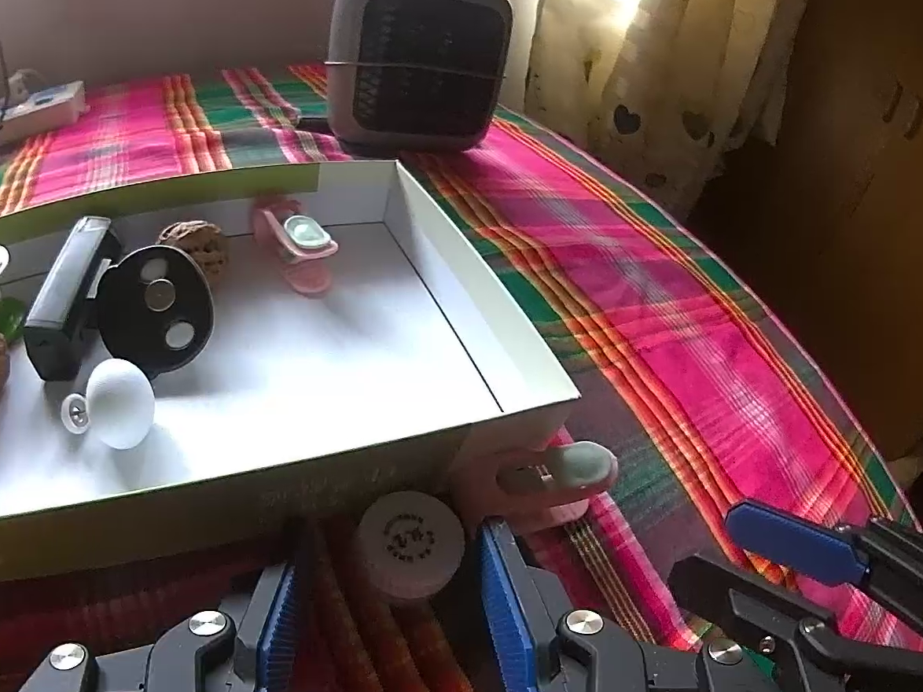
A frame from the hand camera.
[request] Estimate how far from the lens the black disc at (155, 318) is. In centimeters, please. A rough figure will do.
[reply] 14 centimeters.
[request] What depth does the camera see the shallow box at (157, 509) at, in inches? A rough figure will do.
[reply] 4 inches.
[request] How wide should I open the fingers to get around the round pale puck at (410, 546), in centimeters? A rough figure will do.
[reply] 3 centimeters.
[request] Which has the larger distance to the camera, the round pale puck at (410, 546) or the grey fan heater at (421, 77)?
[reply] The grey fan heater.
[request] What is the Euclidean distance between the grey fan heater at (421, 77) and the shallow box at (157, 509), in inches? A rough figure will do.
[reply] 11 inches.
